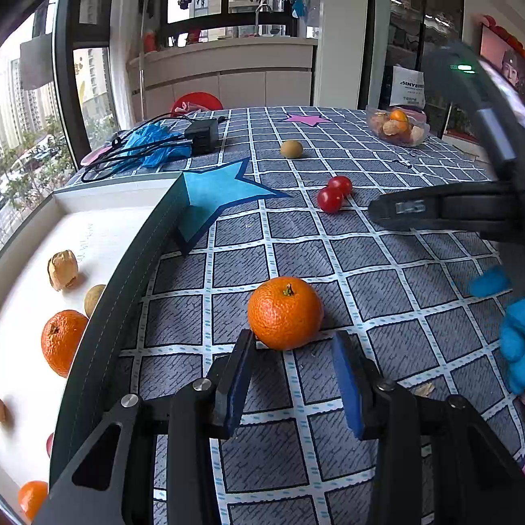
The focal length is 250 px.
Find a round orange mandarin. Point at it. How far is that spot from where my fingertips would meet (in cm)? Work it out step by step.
Where the fingertips would meet: pixel (293, 340), depth ≈ 13.1 cm
Round orange mandarin: pixel (285, 312), depth ≈ 10.8 cm
Forward = object depth - fingertip depth = 10.8 - 13.1 = -2.3 cm
Right of the fingertips ≈ -0.3 cm
Down from the fingertips ≈ -1.9 cm
Total distance = sqrt(forward^2 + right^2 + down^2) = sqrt((-2.3)^2 + (-0.3)^2 + (-1.9)^2) = 3.0 cm
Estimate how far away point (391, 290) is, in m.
0.152
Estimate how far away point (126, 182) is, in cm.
19.1
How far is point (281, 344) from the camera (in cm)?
11.0
